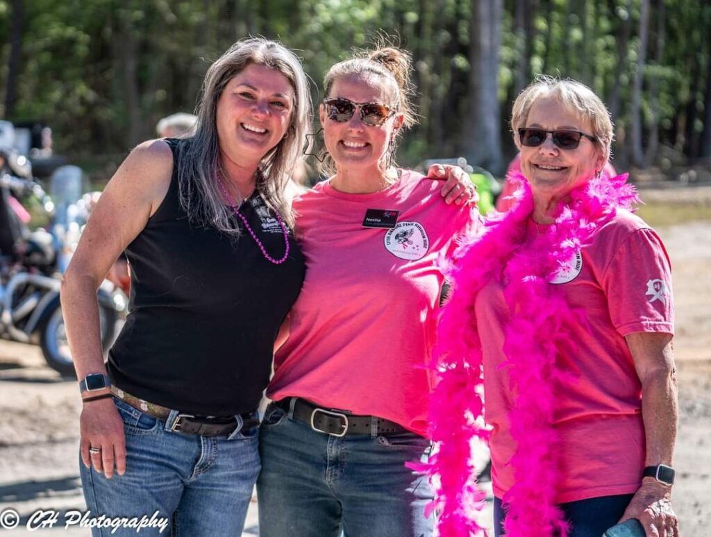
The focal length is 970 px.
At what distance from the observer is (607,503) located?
246 cm

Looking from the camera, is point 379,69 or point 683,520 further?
point 683,520

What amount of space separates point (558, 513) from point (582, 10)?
82.9 ft

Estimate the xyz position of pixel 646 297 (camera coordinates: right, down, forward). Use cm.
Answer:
(74, 7, 245)

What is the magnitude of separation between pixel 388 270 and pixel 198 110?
2.55ft

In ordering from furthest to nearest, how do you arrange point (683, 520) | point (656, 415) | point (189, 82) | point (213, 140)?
point (189, 82) > point (683, 520) > point (213, 140) > point (656, 415)

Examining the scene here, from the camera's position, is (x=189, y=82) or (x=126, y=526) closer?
(x=126, y=526)

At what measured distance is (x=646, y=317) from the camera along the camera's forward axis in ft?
8.03

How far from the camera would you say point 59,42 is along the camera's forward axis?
2497cm

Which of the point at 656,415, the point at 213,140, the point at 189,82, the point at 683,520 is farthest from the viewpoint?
the point at 189,82

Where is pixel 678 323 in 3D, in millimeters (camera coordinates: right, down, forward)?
(3449, 590, 10352)

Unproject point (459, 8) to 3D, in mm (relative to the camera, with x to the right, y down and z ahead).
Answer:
(2893, -7248, 26984)

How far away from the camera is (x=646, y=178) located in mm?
22891

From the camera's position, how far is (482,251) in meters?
2.86

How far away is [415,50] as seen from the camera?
85.4ft

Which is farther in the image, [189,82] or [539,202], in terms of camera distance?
[189,82]

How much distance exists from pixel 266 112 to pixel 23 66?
2462cm

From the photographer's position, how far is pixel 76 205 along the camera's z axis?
8430mm

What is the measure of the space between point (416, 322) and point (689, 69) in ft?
97.4

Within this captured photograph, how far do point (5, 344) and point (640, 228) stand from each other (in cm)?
804

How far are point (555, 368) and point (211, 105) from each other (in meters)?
1.29

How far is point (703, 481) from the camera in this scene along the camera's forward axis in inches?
215

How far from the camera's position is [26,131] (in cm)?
1280
